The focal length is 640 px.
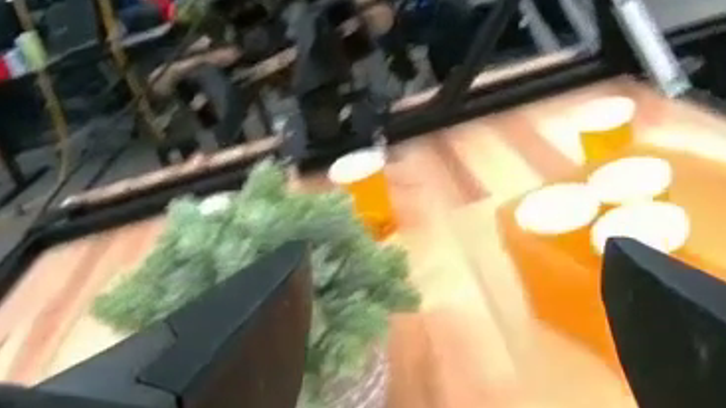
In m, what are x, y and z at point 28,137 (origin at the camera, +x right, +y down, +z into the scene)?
(-1.901, -0.385, 3.748)

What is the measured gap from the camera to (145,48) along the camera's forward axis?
3.554 metres

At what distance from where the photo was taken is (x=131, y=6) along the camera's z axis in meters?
3.654

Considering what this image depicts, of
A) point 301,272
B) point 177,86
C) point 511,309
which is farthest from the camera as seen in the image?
point 177,86

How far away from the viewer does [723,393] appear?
7.1cm

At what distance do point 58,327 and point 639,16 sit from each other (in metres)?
0.669

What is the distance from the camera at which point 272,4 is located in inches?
22.18

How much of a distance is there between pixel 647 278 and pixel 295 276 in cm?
5.0

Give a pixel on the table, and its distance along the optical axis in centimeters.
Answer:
(483, 313), 41.8 centimeters

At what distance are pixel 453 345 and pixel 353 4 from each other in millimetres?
307

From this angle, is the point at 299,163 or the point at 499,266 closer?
the point at 499,266

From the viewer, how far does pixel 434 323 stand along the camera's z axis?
42.3 centimetres

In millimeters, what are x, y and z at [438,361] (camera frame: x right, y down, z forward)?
(46, 94, 389)

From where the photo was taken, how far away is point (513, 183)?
57.4 centimetres

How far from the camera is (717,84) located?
2.540 feet

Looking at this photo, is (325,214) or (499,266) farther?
(499,266)

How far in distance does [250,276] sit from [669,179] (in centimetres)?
35.2

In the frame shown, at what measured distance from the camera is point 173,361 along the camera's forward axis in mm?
68
